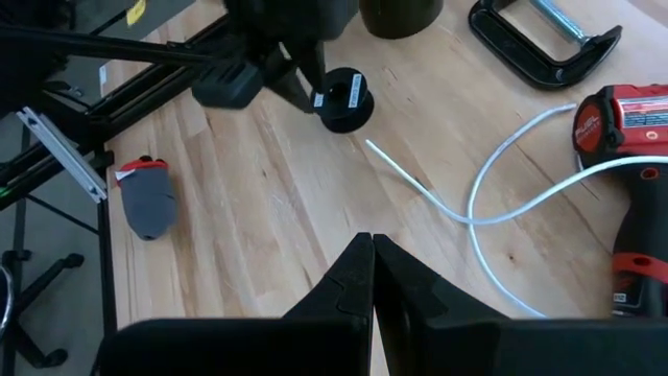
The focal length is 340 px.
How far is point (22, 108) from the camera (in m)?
0.452
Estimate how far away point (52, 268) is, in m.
1.463
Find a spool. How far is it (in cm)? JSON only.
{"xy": [341, 106], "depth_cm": 36.7}
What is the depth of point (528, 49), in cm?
34.4
